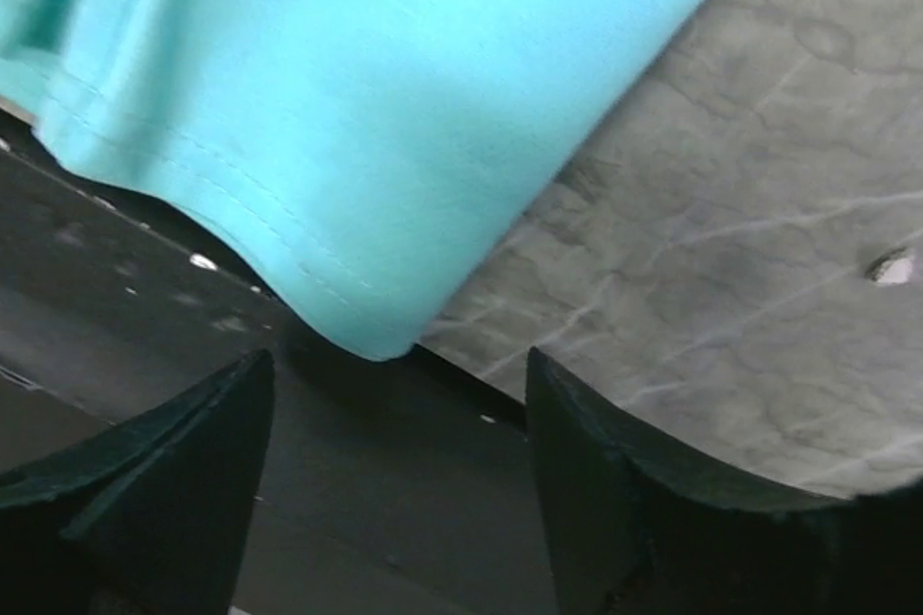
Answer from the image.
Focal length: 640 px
[request] how much left or right till im lined up with the small white crumb at <893, 270>
In inches, please.
[reply] 4.0 right
[request] From fingertips to the cloth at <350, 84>, what's the distance? In inches, please. Number only.
[reply] 2.6
